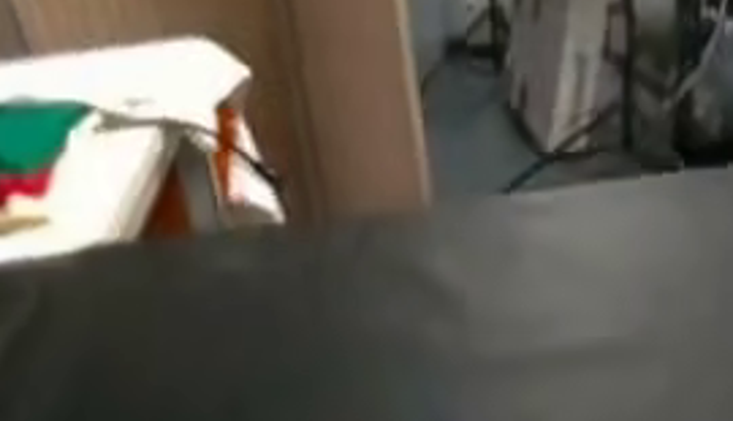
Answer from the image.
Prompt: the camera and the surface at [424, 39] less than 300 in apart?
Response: yep

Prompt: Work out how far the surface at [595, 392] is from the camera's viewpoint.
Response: About 400 mm from the camera.

